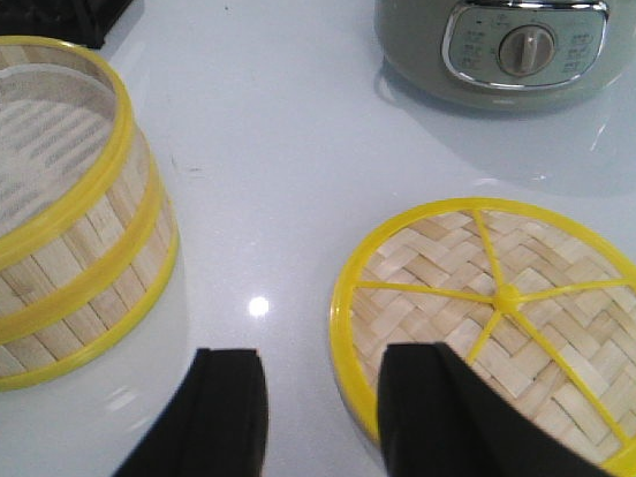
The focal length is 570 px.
At what distance from the camera does the spot at pixel [512, 423] appear?
A: 178 mm
B: 82 mm
B
Who is nearer to the camera, the spot at pixel [257, 339] or the spot at pixel [506, 91]?
A: the spot at pixel [506, 91]
B: the spot at pixel [257, 339]
B
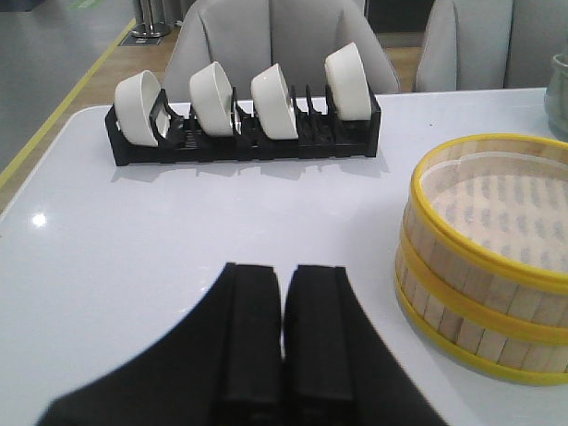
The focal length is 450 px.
At what distance from the camera does the spot at pixel [238, 189] appear?
A: 1646 mm
B: 1028 mm
C: 642 mm
D: 401 mm
C
Who is nearer to the camera, the spot at pixel [170, 297] or the spot at pixel [125, 161]?
A: the spot at pixel [170, 297]
B: the spot at pixel [125, 161]
A
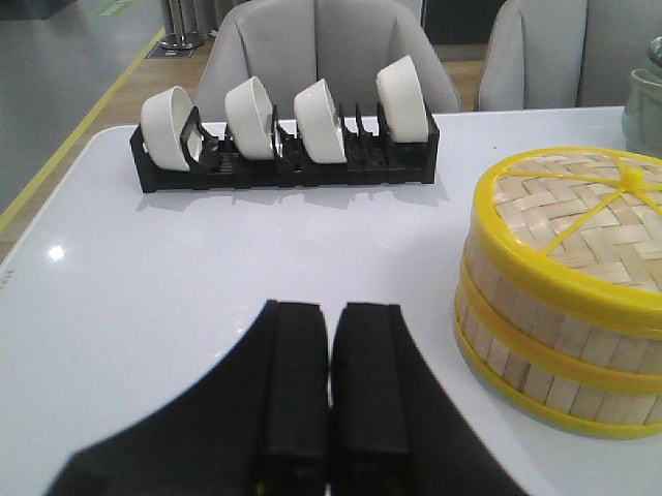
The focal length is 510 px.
At what distance from the camera does the spot at pixel [546, 298] appear?
A: 1689 mm
B: 3692 mm
C: 773 mm
D: 354 mm
D
Who is nearer to the camera, the spot at pixel [384, 25] or the spot at pixel [566, 331]?
A: the spot at pixel [566, 331]
B: the spot at pixel [384, 25]
A
